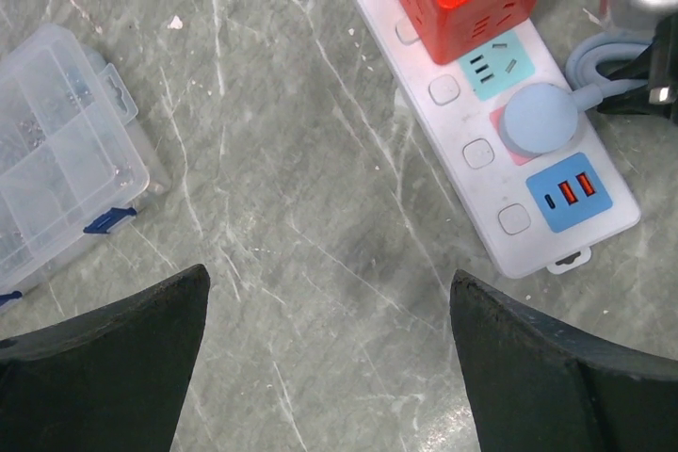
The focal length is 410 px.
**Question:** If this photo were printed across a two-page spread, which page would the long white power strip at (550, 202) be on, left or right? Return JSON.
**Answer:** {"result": "right"}

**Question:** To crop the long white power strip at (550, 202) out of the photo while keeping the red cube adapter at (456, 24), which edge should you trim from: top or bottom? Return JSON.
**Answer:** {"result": "bottom"}

